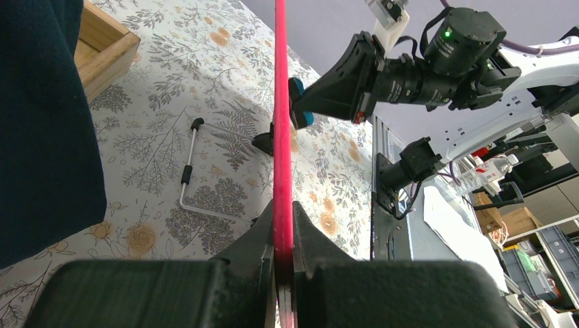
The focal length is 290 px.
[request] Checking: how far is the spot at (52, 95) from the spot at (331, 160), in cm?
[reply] 54.8 cm
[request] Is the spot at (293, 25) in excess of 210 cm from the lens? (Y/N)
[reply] N
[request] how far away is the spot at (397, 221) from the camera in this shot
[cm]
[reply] 67.8 cm
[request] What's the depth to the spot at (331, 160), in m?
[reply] 0.639 m
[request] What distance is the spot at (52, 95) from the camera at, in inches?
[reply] 5.0 in
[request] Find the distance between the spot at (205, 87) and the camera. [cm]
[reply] 50.0 cm
